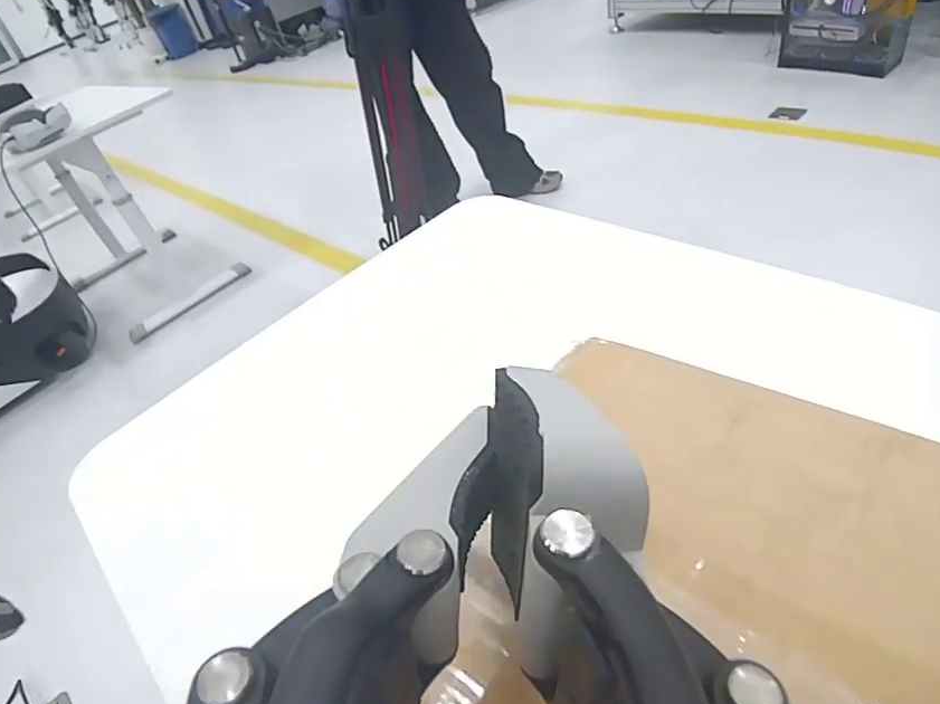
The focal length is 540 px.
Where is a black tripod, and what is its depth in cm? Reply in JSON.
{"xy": [380, 51], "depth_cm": 129.4}
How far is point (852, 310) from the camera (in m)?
0.436
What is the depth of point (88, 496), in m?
0.476
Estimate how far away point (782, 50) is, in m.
2.177
